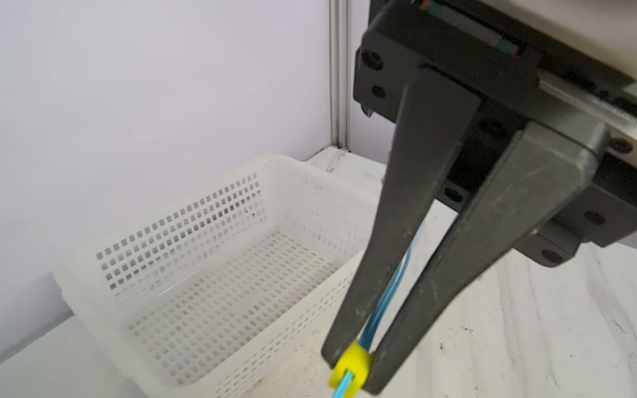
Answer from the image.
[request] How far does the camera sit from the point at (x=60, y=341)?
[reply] It's roughly 21.0in from the lens.
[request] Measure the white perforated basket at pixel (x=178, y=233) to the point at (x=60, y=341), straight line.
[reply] Looks like 7.2in.
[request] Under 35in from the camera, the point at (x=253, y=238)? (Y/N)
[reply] Y
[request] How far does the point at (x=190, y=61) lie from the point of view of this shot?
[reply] Estimated at 24.8in.
